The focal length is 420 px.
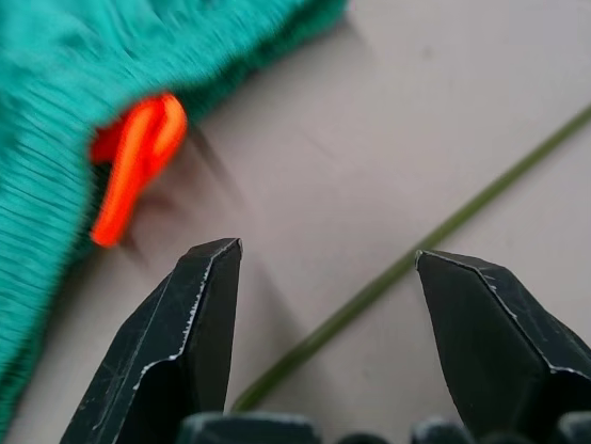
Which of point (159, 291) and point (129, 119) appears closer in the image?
point (159, 291)

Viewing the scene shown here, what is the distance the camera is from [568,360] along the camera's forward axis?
0.195 feet

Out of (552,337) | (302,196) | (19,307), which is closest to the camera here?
(552,337)

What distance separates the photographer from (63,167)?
0.118 metres

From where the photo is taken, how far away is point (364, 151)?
6.19 inches

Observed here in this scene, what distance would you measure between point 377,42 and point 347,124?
0.160 ft

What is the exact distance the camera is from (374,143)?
0.159m

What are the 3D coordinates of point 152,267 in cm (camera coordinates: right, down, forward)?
(-4.3, 1.4, 12.8)

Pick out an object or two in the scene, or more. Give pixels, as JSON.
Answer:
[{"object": "wire hanger", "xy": [369, 297]}]

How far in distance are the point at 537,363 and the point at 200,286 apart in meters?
0.053

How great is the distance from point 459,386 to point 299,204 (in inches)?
3.18

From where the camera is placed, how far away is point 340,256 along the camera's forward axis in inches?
5.36

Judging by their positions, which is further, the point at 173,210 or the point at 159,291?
the point at 173,210

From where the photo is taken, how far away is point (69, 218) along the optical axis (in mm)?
116

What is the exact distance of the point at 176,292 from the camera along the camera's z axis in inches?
2.71

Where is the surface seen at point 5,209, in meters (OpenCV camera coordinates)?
(-0.077, -0.003, 0.113)

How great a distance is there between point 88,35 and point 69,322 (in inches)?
3.70

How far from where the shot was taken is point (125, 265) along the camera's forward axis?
12.7 cm
